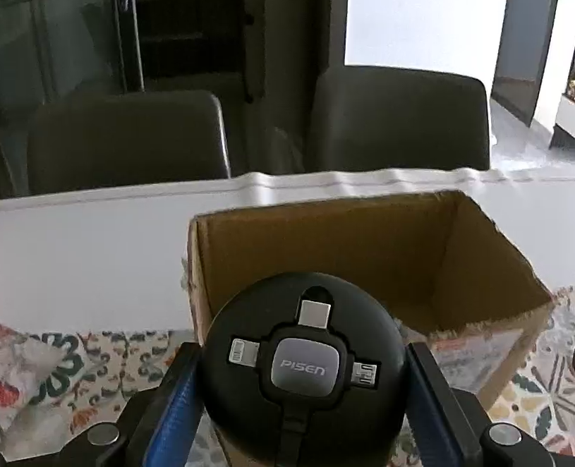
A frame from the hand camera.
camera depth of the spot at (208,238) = 34.3 centimeters
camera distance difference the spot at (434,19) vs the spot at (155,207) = 71.9 centimeters
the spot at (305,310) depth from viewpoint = 10.8 centimeters
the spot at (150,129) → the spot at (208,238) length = 42.1 centimeters
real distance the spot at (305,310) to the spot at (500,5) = 168.1 centimeters
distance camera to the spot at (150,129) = 68.7 centimeters
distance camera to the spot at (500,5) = 131.5 centimeters
